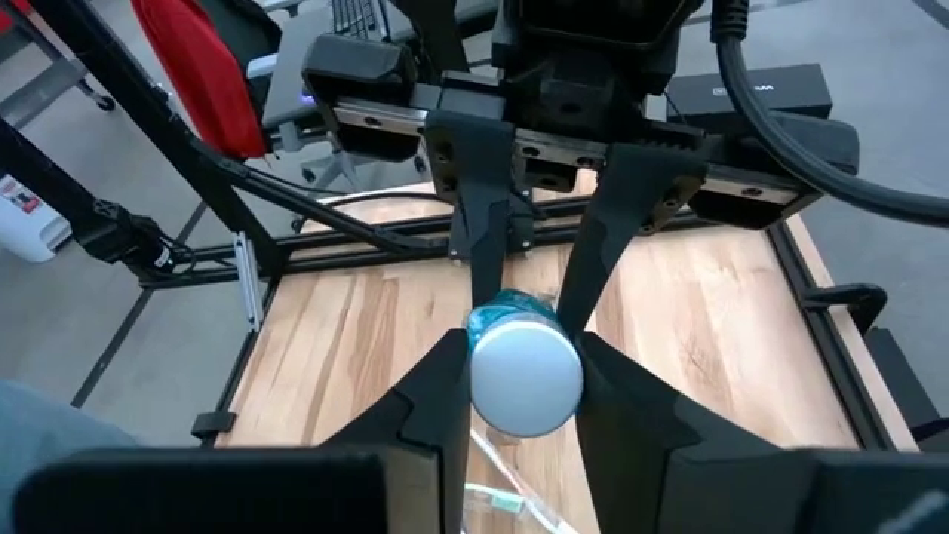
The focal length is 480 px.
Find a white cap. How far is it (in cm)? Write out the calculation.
Position in the image: (525, 361)
Opposite edges: (524, 321), (529, 436)
Apparent span = sqrt((529 - 524)^2 + (436 - 321)^2) = 115 px
Physical span: about 2.2 cm
Depth = focal length * physical span / apparent span = 480 * 2.2 / 115 = 9.2 cm
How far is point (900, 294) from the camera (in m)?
1.405
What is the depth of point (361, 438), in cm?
6.1
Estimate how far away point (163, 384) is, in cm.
183.0
